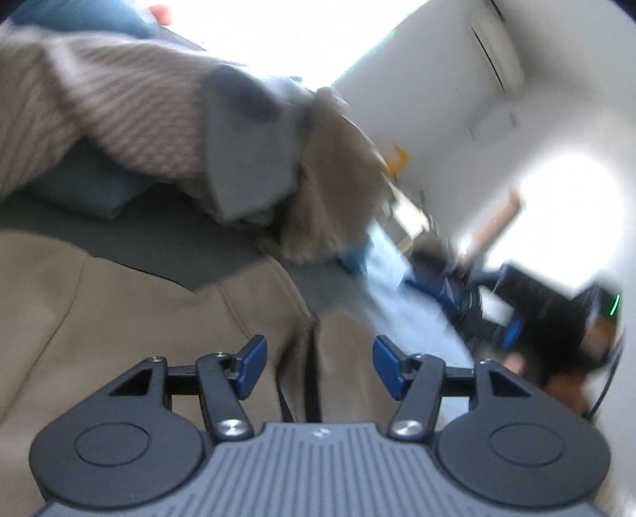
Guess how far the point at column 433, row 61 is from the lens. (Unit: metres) Its depth is about 1.796 m.
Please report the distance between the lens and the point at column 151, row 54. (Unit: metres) Looks like 0.190 m.
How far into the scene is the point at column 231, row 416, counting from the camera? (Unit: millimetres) 67 mm from the camera.
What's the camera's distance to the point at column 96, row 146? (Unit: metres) I'd say 0.174 m.
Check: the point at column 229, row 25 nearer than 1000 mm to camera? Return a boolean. False
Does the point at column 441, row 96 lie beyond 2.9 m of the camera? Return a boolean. False
